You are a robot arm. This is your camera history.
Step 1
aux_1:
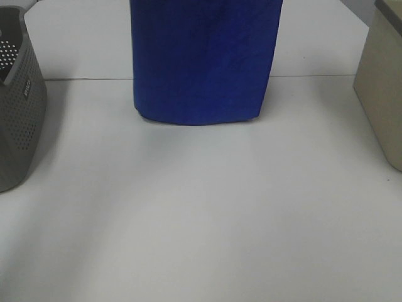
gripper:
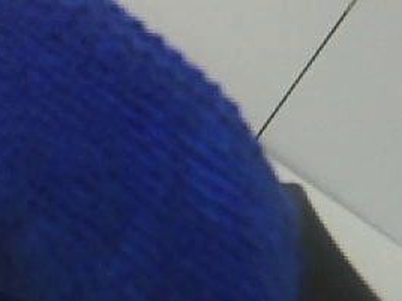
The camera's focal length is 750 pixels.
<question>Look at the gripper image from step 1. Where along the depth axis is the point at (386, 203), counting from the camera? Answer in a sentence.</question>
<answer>The distance from the camera to the point at (386, 203) comes out to 34.5 inches.</answer>
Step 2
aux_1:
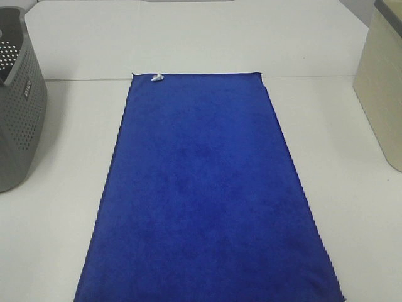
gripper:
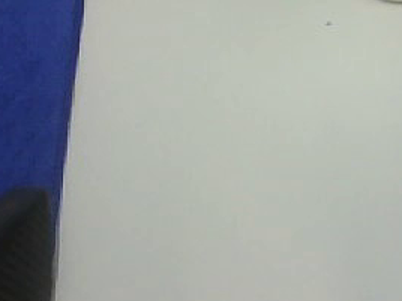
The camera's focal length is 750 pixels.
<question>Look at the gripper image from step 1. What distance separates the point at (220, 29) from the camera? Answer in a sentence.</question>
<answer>From where the picture was taken, the point at (220, 29) is about 33.7 inches away.</answer>
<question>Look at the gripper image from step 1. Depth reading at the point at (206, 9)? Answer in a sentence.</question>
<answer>The estimated depth of the point at (206, 9) from the camera is 33.5 inches.</answer>
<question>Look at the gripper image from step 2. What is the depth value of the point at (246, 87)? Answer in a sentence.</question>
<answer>As far as I can tell, the point at (246, 87) is 17.3 inches from the camera.</answer>
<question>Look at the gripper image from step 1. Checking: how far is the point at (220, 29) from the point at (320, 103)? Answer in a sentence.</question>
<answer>Between the point at (220, 29) and the point at (320, 103), the distance is 5.7 inches.</answer>
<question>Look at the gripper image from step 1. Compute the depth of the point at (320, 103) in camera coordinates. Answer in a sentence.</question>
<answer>Along the camera's viewing axis, the point at (320, 103) is 33.3 inches out.</answer>
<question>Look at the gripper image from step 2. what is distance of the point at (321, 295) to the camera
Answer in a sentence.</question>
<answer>The estimated depth of the point at (321, 295) from the camera is 14.7 inches.</answer>
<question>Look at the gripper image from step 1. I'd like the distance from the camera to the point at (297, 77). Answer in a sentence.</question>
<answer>Along the camera's viewing axis, the point at (297, 77) is 33.3 inches out.</answer>
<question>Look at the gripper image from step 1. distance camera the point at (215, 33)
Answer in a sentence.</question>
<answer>Measured from the camera, the point at (215, 33) is 33.9 inches away.</answer>
